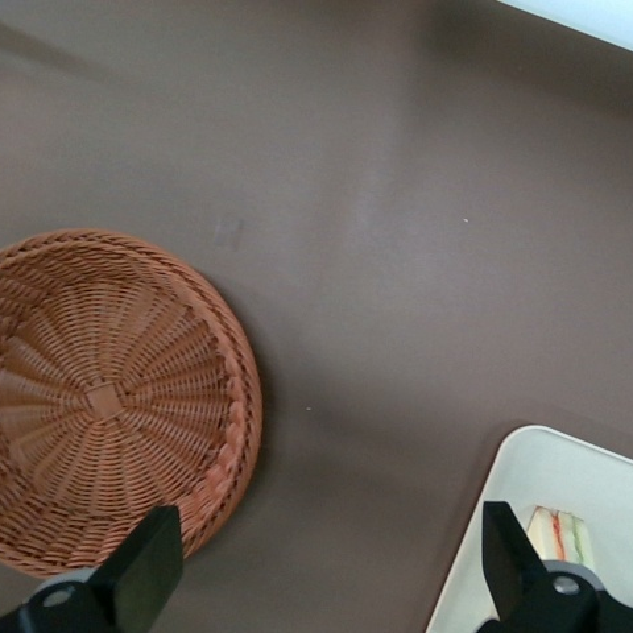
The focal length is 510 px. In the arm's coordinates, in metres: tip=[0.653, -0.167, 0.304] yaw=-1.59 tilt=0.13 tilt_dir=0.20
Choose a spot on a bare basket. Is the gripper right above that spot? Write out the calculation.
Bare basket: at (87, 397)
Spot straight below the gripper: (361, 367)
Error right in the picture ~ -0.247 m
Error up in the picture ~ -0.024 m
Picture right, in the arm's axes = (cos(yaw), sin(yaw)) = (cos(-1.59), sin(-1.59)) = (-0.019, -1.000)
Picture up, in the arm's axes = (-sin(yaw), cos(yaw)) = (1.000, -0.019)
Move = error right * picture right + error up * picture up = -0.247 * (-0.019, -1.000) + (-0.024) * (1.000, -0.019) = (-0.019, 0.247) m
Goal = tip + move = (0.653, -0.167) + (-0.019, 0.247) = (0.634, 0.080) m
Length of the move = sqrt((-0.019)**2 + 0.247**2) = 0.248 m
Lined up (within 0.02 m)? 0.248 >= 0.02, so no
